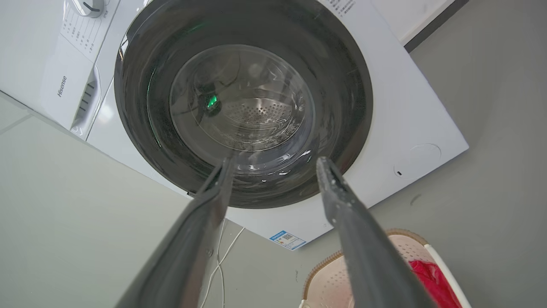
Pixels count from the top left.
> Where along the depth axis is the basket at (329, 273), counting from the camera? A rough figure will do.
510 millimeters
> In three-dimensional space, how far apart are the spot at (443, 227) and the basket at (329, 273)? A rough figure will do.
290 millimeters
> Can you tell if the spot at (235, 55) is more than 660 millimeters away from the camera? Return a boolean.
false
